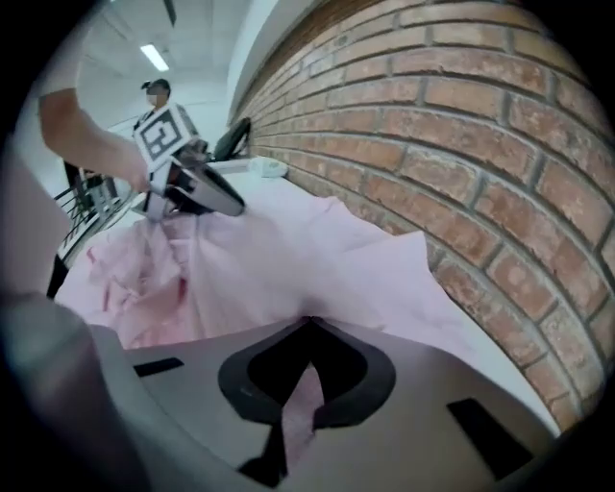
| estimated depth of pixel (342, 202) (centimetres) | 30 |
| pixel (423, 187) distance from viewpoint (centimetres) | 16 |
| pixel (409, 214) depth value (centimetres) | 19 |
| pixel (273, 151) camera distance (centimetres) | 55 |
| pixel (304, 121) or pixel (362, 196) farther away | pixel (304, 121) |
